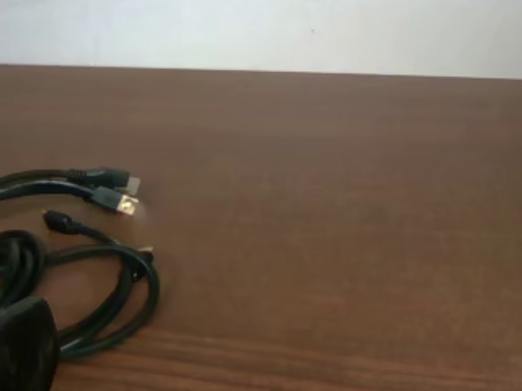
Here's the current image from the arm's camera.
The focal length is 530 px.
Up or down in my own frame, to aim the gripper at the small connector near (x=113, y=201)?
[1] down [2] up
[1] down
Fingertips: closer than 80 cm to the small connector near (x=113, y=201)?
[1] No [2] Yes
[2] Yes
